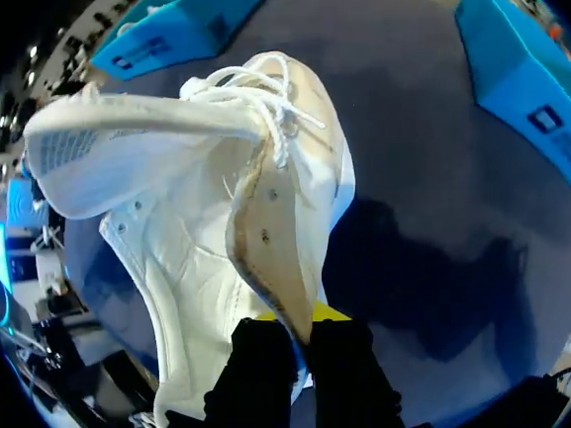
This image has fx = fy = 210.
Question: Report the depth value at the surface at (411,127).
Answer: 19.5 centimetres.

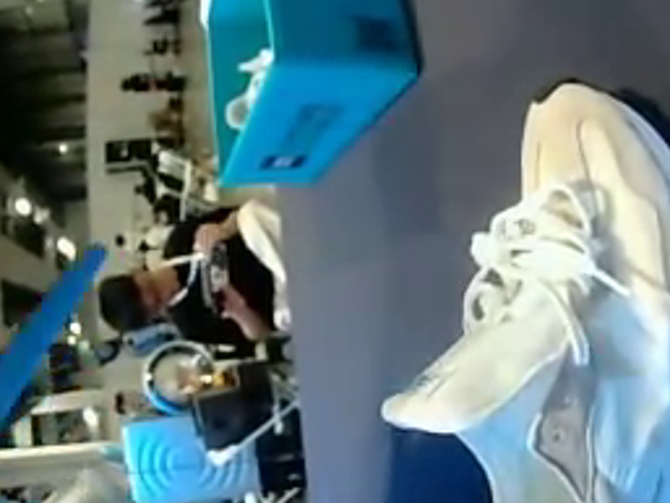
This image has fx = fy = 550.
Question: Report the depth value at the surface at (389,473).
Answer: 62.5 centimetres.

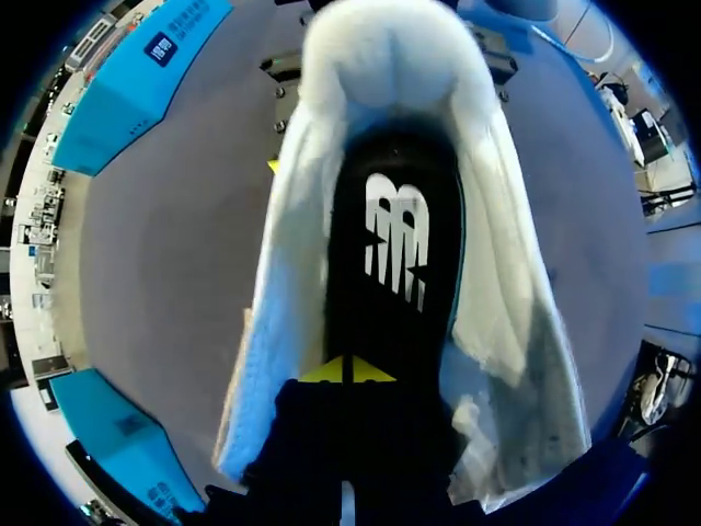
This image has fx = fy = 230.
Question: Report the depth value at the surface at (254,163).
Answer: 15.8 centimetres.

